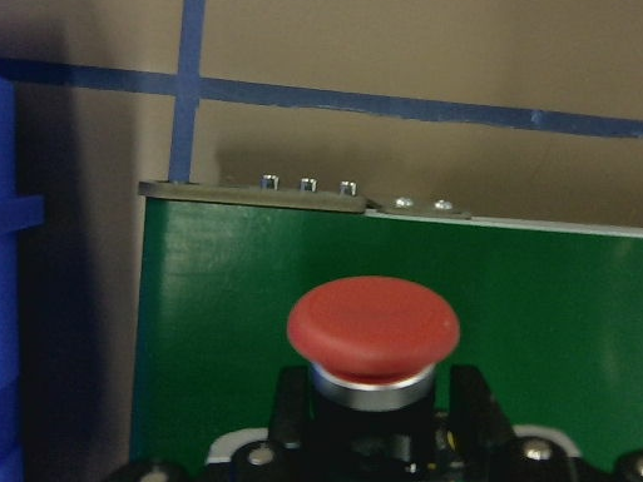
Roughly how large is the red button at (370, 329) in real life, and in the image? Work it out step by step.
Real span ≈ 4.3 cm
Opposite edges: (287, 329), (458, 329)
Span in pixels = 458 - 287 = 171 px
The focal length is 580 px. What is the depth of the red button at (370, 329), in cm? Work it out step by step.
Distance from the camera = focal length * real span / span in pixels = 580 * 4.3 / 171 = 14.6 cm
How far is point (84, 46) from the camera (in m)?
0.260
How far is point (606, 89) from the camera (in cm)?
27.5
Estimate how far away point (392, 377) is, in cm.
13.6
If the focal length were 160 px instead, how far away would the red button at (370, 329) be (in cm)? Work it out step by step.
Distance from the camera = focal length * real span / span in pixels = 160 * 4.3 / 171 = 4.0 cm
